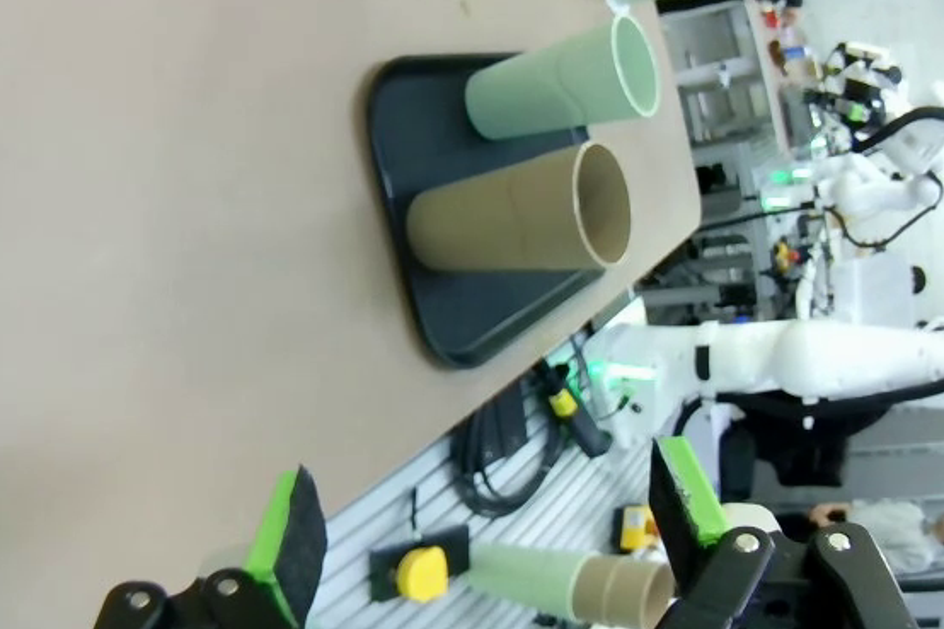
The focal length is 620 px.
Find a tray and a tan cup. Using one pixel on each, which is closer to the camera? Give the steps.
Tray: at (425, 140), depth ≈ 51.5 cm
Tan cup: at (552, 212), depth ≈ 38.5 cm
Compare the depths: 38.5 < 51.5
Closer: tan cup
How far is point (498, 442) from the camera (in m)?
0.753
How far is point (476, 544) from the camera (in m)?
0.719
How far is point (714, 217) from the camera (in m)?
2.316
